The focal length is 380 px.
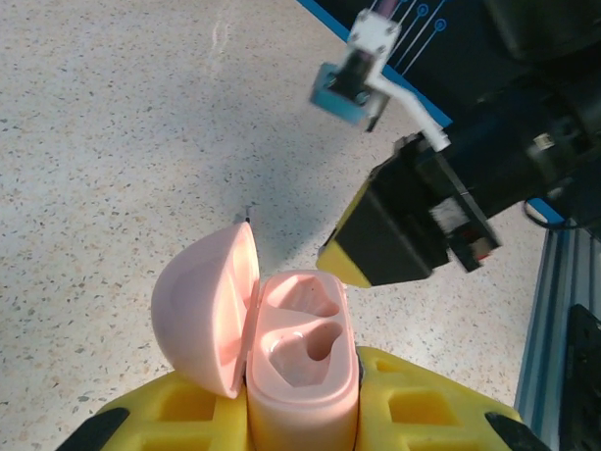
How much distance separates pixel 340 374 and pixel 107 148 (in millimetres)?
296

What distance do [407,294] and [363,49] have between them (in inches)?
9.24

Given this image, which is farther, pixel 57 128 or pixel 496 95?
pixel 57 128

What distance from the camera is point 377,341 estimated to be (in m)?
0.309

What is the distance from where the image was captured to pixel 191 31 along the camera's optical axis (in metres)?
0.443

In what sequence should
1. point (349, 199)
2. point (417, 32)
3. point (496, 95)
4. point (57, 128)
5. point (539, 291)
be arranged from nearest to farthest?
1. point (496, 95)
2. point (57, 128)
3. point (349, 199)
4. point (539, 291)
5. point (417, 32)

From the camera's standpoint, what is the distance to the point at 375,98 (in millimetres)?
197

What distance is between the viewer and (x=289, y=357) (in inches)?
2.92

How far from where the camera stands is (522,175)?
186 mm

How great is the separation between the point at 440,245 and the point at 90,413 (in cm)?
20.7

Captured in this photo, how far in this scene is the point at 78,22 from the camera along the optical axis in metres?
0.367

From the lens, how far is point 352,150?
450 mm

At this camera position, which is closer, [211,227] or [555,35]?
[555,35]

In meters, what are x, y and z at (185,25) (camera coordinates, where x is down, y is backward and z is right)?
(-0.233, -0.444, -0.134)

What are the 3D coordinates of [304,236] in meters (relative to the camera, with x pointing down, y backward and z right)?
(0.010, -0.339, 0.003)

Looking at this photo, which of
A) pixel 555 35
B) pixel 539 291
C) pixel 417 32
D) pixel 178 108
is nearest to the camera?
pixel 555 35

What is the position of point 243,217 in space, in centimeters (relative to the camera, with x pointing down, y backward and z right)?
(-0.7, -32.1, -4.8)

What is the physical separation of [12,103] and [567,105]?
358mm

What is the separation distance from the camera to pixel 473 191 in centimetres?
19.4

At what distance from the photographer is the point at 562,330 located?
0.433m

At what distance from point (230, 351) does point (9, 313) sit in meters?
0.210

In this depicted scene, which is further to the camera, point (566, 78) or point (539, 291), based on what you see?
point (539, 291)

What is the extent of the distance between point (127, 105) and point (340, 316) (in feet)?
1.066
